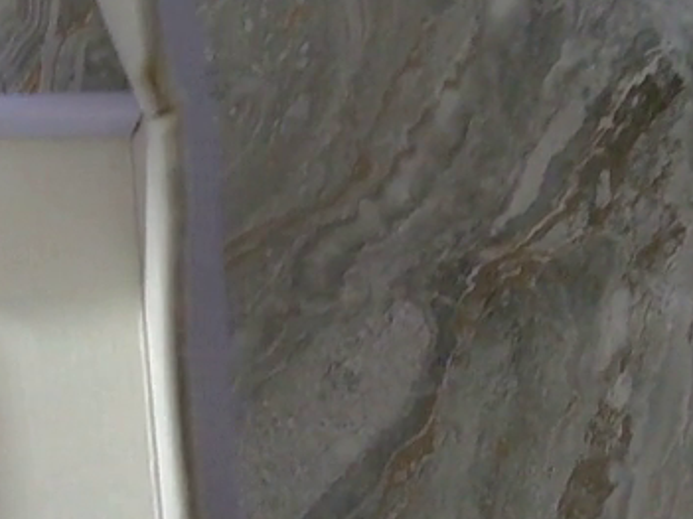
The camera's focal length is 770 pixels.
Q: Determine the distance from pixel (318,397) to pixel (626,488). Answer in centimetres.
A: Roughly 16.6 cm in a straight line.
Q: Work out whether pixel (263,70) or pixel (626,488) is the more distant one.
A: Farther: pixel (626,488)
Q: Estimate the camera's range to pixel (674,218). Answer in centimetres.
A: Roughly 36.2 cm.
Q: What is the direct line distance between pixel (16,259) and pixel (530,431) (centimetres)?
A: Around 22.7 cm.
